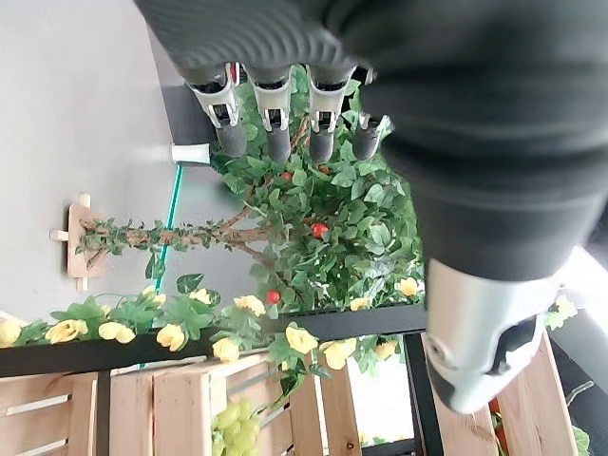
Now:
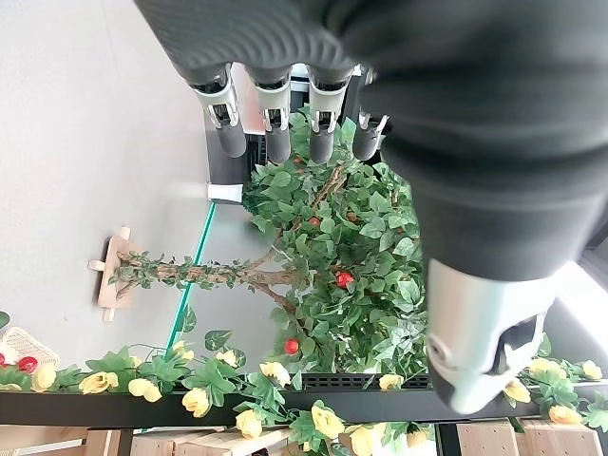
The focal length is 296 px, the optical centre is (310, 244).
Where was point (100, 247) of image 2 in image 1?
[60, 216]
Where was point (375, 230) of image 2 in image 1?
[347, 179]
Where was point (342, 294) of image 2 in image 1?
[318, 243]
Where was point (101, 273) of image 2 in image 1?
[65, 243]
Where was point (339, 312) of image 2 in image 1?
[316, 262]
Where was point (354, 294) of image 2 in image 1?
[329, 242]
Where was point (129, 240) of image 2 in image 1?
[91, 207]
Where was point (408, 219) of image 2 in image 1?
[377, 166]
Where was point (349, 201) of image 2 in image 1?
hidden
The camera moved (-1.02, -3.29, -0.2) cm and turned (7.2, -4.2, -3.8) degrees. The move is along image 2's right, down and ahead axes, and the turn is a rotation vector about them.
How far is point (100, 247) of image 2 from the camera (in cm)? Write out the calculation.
Match in image 1: (60, 216)
Lens distortion: small
Without the rotation = (60, 216) rotated by (-7.2, 4.2, 3.8) degrees = (98, 239)
Parallax in y = 239 - 247 = -8 px, too small to triangulate
Depth ≈ 131.1 cm
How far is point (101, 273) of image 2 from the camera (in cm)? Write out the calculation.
Match in image 1: (65, 243)
Lens distortion: small
Without the rotation = (65, 243) rotated by (-7.2, 4.2, 3.8) degrees = (98, 265)
Parallax in y = 265 - 273 = -8 px, too small to triangulate
Depth ≈ 132.2 cm
